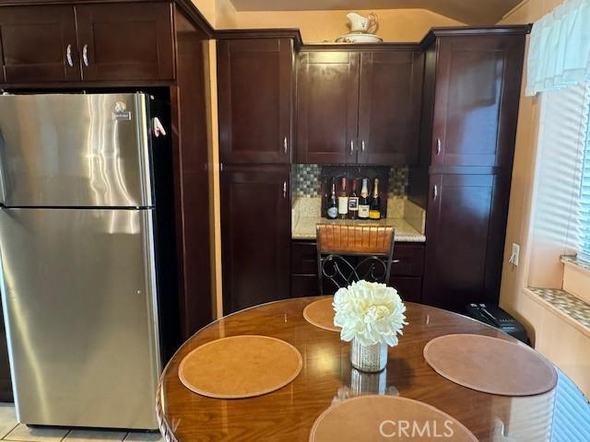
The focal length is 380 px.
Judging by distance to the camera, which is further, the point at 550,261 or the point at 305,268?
the point at 305,268

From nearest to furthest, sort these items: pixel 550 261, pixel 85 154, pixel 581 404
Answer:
pixel 581 404 < pixel 85 154 < pixel 550 261

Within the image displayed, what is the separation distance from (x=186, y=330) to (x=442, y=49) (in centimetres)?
212

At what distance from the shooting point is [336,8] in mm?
2652

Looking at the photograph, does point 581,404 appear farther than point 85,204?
No

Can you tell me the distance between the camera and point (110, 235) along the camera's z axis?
66.8 inches

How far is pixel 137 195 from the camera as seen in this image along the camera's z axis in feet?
5.45

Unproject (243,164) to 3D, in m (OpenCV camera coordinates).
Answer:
(-0.33, -0.36, 2.43)

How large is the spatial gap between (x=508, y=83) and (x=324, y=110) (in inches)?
43.0

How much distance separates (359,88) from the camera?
2496mm

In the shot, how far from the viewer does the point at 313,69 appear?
2.50 metres

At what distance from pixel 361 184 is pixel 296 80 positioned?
0.89m

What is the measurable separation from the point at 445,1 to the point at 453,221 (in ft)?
4.61

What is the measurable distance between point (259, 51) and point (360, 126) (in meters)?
0.80

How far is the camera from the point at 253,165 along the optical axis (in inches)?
95.7

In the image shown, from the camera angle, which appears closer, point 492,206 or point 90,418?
point 90,418

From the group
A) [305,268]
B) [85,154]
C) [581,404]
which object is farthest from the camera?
[305,268]

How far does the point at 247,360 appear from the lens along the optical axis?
108cm

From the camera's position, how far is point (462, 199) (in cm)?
231

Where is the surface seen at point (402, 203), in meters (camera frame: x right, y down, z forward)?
(0.82, -0.13, 2.89)

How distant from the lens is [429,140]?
2.32 metres

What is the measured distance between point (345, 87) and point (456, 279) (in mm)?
1434

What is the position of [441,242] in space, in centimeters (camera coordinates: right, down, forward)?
(91, 13, 237)
